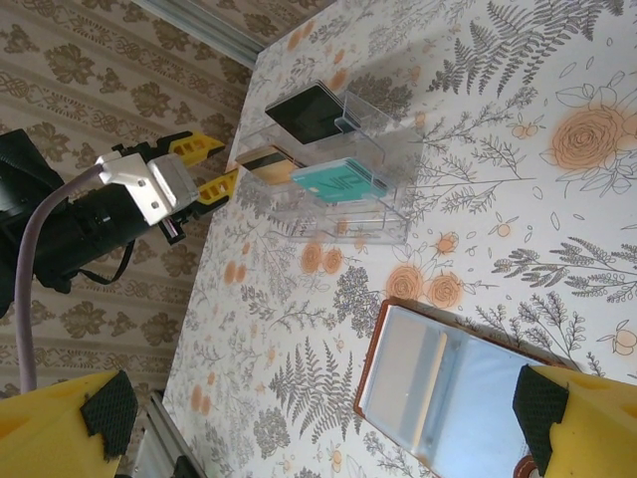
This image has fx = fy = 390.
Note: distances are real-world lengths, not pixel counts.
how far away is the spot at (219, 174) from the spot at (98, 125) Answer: 23.6 centimetres.
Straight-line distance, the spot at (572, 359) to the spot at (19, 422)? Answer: 26.0 centimetres.
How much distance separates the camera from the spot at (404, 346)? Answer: 30.8 centimetres.
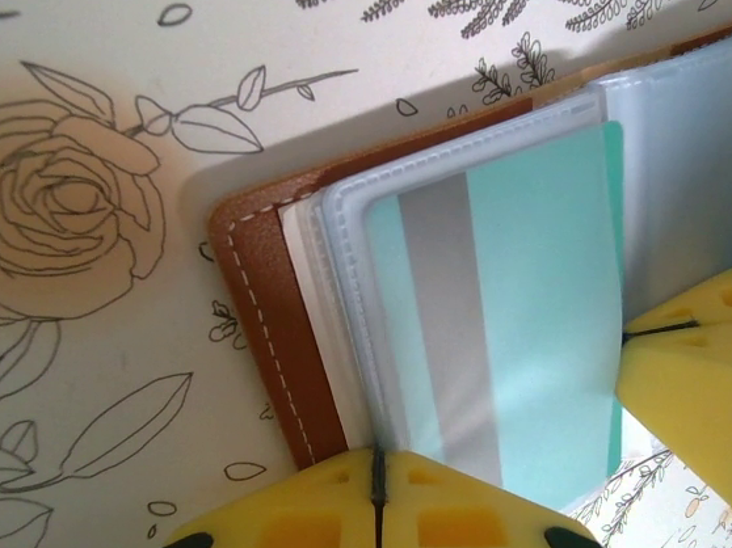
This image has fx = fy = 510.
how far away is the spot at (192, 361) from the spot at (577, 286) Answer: 7.2 centimetres.
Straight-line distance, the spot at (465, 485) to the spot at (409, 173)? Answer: 4.7 centimetres.
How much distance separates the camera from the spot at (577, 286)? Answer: 9.9 centimetres.
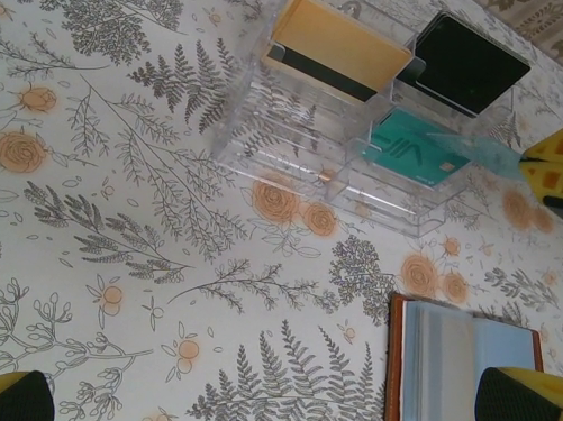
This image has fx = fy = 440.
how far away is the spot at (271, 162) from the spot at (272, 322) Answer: 12.3 centimetres.
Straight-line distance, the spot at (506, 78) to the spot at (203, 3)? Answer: 24.4 centimetres.
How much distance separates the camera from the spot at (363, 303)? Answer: 34.4 centimetres.
